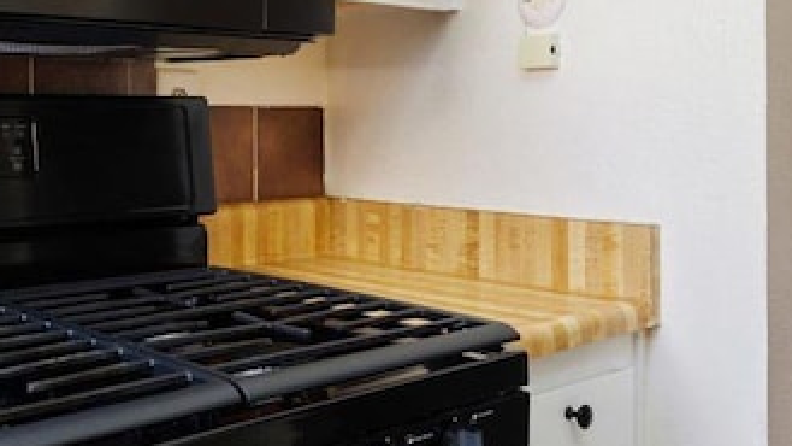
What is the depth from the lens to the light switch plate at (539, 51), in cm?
163.9
